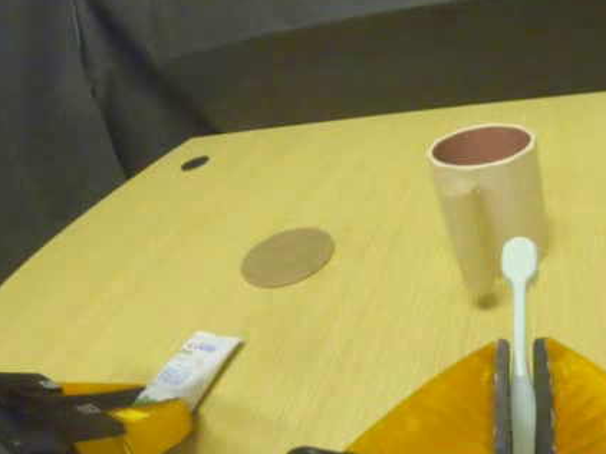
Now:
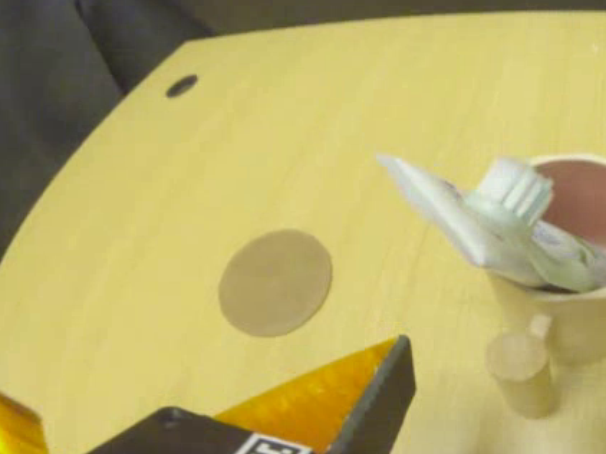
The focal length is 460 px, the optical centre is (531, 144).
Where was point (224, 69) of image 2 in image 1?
[233, 150]
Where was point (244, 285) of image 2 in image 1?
[256, 261]
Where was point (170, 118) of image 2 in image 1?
[181, 186]
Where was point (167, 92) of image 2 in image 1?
[180, 167]
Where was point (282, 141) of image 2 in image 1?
[286, 185]
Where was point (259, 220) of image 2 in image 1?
[269, 227]
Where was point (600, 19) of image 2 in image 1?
[526, 101]
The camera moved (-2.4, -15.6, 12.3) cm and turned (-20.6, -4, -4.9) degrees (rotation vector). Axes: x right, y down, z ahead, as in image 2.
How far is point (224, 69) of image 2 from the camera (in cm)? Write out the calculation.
In image 1: (233, 150)
Lens distortion: too large to triangulate
Depth by eye ≈ 55.9 cm
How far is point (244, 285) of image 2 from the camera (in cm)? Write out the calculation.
In image 1: (256, 261)
Lens distortion: too large to triangulate
Depth by eye ≈ 28.4 cm
